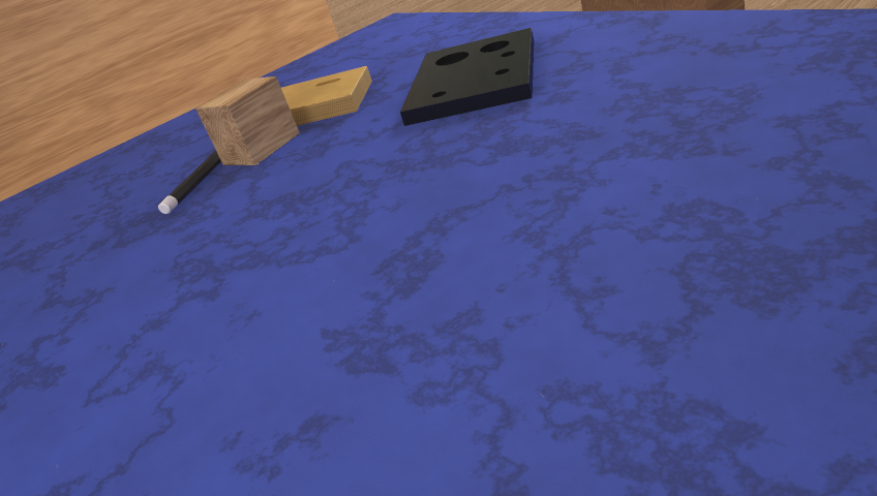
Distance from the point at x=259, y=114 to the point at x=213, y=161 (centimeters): 5.9 centimetres
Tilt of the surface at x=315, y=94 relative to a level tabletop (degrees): 0°
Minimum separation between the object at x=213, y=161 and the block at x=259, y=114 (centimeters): 0.4 centimetres
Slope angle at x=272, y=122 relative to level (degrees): 90°
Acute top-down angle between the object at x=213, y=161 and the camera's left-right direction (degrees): 77°
